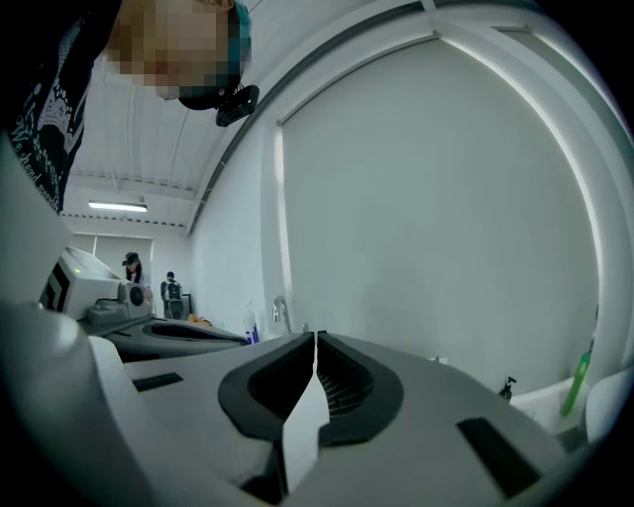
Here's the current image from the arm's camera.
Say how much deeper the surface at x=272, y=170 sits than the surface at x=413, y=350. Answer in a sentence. In this image, the surface at x=272, y=170 is behind the surface at x=413, y=350 by roughly 54.3 cm.
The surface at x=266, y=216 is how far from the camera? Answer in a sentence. The estimated depth of the surface at x=266, y=216 from the camera is 87.8 cm.
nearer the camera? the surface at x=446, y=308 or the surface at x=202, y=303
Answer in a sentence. Of the surface at x=446, y=308 and the surface at x=202, y=303, the shallower in depth is the surface at x=446, y=308.
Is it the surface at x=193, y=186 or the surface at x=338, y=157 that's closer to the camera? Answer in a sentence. Comparing the surface at x=193, y=186 and the surface at x=338, y=157, the smaller distance from the camera belongs to the surface at x=338, y=157.
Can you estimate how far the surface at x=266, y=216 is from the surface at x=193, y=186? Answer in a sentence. The direct distance between the surface at x=193, y=186 and the surface at x=266, y=216 works out to 250.3 cm.
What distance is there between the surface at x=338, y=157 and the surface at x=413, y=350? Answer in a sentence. The distance from the surface at x=338, y=157 to the surface at x=413, y=350 is 94.3 cm.
